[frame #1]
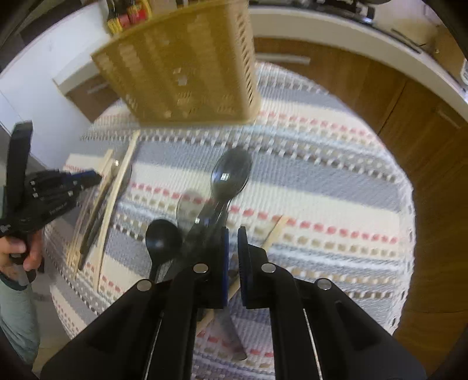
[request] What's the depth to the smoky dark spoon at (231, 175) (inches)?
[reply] 6.4 inches
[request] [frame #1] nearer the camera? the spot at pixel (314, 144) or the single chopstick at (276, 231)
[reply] the single chopstick at (276, 231)
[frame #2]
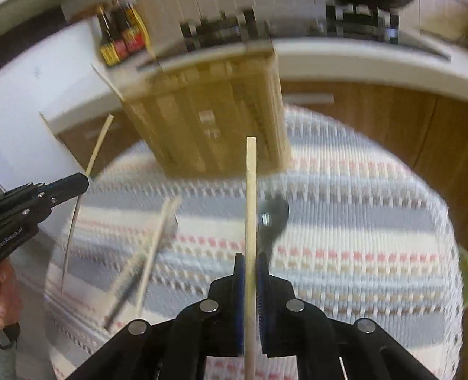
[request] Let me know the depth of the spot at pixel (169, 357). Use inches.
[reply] 2.0 inches
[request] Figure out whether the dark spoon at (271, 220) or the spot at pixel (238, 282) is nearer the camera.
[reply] the spot at pixel (238, 282)
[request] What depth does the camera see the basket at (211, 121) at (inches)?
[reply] 9.4 inches
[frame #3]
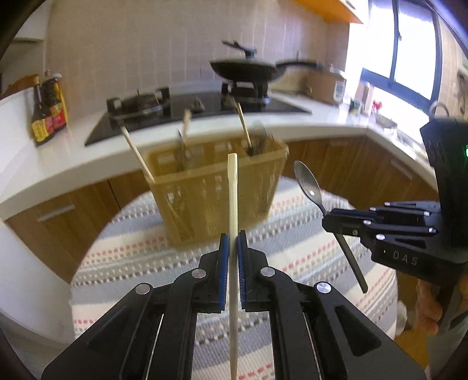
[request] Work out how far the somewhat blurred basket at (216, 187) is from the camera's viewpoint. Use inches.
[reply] 8.4 inches
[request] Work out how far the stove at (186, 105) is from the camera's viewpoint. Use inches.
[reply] 20.2 inches
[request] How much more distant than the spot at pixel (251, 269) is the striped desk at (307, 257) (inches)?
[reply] 7.3 inches
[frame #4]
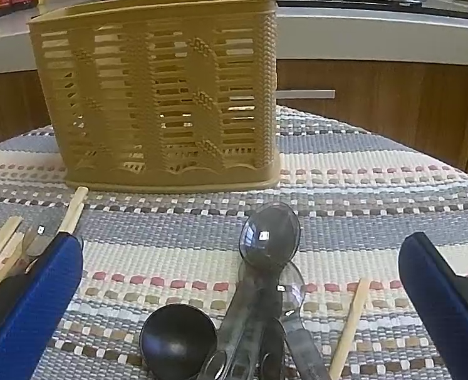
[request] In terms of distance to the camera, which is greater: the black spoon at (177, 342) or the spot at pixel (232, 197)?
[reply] the spot at pixel (232, 197)
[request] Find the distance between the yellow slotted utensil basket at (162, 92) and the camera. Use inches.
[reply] 10.1 inches
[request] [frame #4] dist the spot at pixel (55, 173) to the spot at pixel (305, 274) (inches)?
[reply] 9.6 inches
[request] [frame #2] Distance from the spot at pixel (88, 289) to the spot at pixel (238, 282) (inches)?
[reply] 10.9 inches
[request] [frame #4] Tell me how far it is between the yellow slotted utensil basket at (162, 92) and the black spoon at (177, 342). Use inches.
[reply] 6.5 inches
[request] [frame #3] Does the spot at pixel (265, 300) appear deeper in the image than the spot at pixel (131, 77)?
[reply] no
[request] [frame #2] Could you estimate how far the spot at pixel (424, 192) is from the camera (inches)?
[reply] 8.2 inches
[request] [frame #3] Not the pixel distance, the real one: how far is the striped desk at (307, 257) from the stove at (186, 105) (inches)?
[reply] 21.1 inches
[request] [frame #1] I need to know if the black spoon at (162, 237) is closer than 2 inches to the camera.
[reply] no
